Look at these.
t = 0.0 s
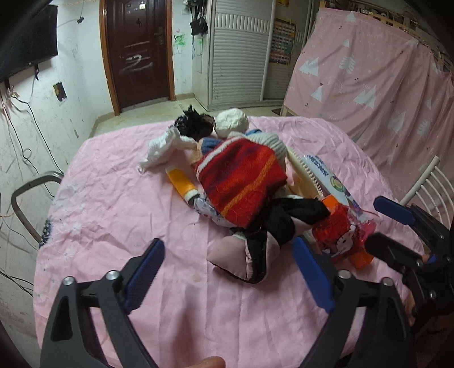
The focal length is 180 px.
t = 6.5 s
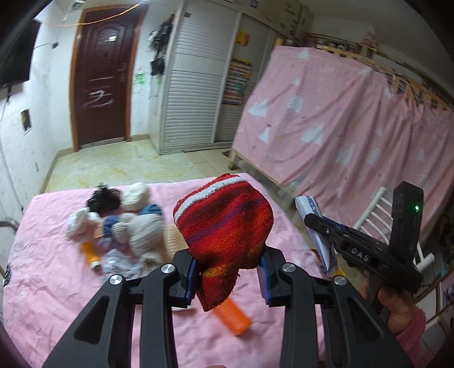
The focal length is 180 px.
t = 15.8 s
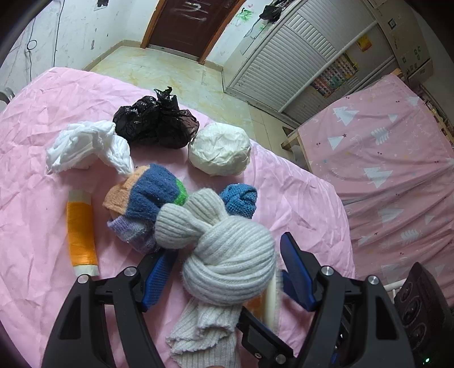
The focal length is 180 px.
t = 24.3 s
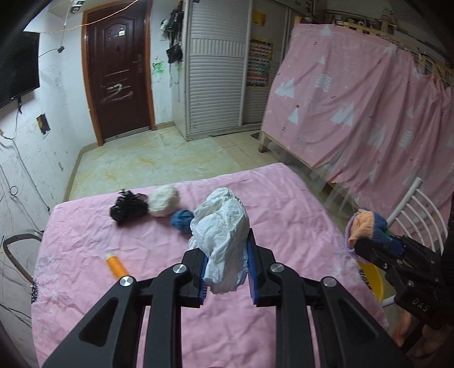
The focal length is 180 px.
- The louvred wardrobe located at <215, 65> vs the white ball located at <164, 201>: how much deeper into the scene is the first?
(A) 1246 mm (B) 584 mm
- (A) 1246 mm
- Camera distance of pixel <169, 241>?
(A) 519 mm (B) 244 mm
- (B) 244 mm
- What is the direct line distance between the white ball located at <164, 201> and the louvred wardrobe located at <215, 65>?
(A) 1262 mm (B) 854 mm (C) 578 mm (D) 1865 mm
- (D) 1865 mm
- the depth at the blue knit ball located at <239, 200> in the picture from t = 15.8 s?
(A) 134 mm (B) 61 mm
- (A) 134 mm
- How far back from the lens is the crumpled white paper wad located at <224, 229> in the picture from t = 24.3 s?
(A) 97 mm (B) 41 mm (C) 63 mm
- (A) 97 mm
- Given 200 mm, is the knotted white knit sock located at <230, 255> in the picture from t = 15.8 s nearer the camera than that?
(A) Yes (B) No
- (A) Yes
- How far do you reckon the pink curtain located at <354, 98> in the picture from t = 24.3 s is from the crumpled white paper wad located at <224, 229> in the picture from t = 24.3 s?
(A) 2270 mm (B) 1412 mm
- (B) 1412 mm
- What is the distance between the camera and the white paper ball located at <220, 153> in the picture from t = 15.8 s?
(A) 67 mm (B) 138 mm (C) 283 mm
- (B) 138 mm
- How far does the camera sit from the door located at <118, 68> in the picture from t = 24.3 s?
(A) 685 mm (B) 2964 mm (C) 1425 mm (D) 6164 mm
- (C) 1425 mm
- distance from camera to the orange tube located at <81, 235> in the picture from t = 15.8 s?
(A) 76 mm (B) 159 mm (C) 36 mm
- (A) 76 mm
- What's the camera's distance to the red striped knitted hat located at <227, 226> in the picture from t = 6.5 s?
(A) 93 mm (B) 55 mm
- (A) 93 mm
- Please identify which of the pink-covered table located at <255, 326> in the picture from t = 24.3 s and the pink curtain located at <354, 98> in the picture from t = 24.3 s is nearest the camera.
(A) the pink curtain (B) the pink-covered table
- (B) the pink-covered table
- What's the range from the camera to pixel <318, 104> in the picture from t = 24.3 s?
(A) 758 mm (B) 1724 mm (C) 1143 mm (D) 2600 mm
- (C) 1143 mm
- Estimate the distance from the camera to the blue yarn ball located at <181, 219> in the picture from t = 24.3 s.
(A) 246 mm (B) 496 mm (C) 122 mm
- (A) 246 mm
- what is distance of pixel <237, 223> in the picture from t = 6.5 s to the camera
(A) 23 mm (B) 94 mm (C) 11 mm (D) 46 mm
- (B) 94 mm
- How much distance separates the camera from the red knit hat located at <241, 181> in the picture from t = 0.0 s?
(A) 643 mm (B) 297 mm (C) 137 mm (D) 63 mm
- (C) 137 mm
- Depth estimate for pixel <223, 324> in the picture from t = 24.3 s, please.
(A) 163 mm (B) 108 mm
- (A) 163 mm
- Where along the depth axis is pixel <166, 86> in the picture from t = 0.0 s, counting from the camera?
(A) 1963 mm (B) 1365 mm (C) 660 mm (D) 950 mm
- (A) 1963 mm
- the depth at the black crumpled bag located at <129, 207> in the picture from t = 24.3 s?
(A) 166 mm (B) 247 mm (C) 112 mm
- (B) 247 mm
